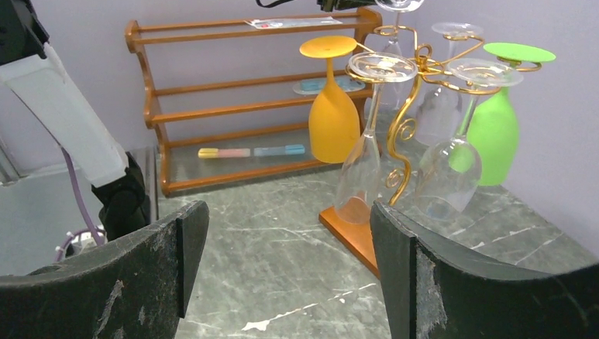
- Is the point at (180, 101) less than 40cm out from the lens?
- No.
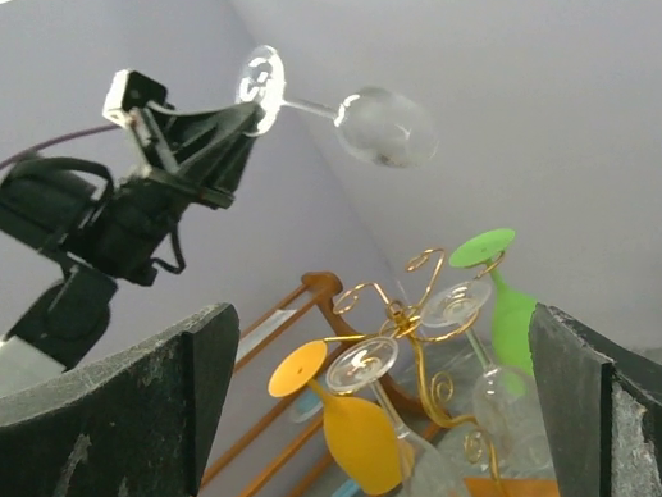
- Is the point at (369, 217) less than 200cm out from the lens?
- Yes.
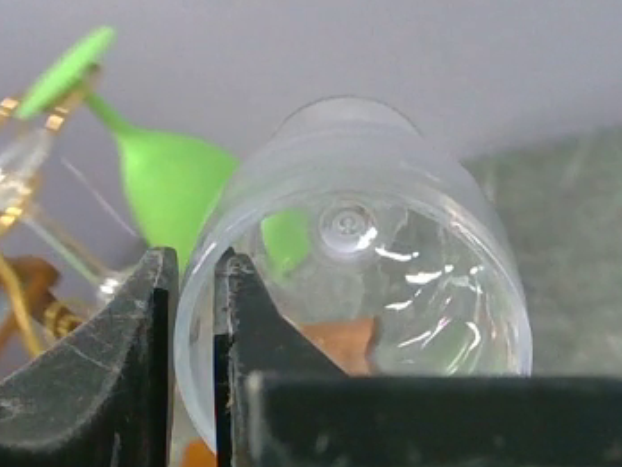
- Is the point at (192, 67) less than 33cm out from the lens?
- No.
